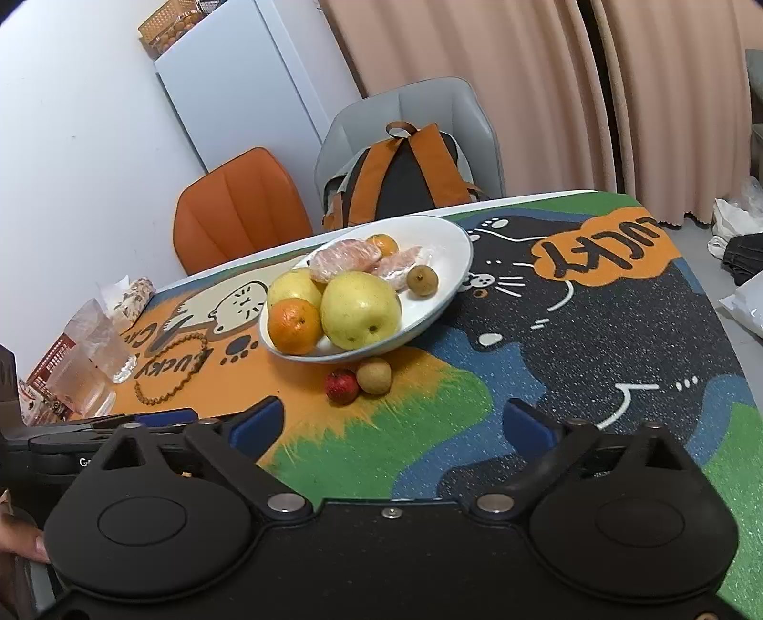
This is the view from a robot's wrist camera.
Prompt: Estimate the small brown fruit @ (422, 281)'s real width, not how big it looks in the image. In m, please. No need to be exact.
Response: 0.03 m

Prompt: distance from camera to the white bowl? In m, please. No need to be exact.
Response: 0.32 m

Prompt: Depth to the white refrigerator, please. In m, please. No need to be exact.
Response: 0.87 m

